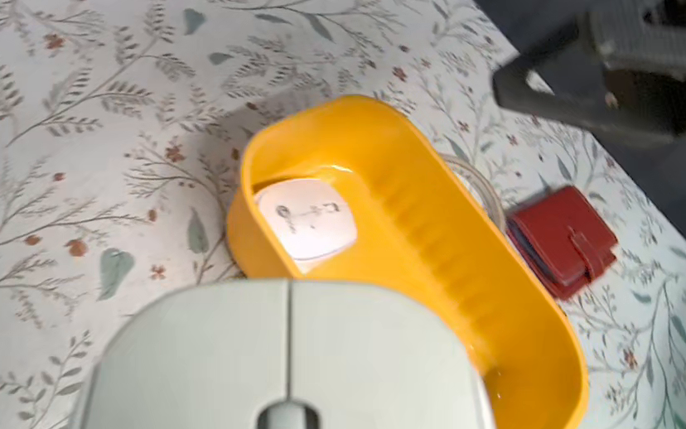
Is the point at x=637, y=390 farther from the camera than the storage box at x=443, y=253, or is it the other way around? the point at x=637, y=390
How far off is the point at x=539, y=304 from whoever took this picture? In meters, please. 0.401 m
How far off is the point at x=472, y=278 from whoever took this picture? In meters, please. 0.425 m
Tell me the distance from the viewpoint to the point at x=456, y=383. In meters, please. 0.076 m
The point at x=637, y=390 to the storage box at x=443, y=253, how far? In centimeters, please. 21.3 cm
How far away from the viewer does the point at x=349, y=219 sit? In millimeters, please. 403 mm
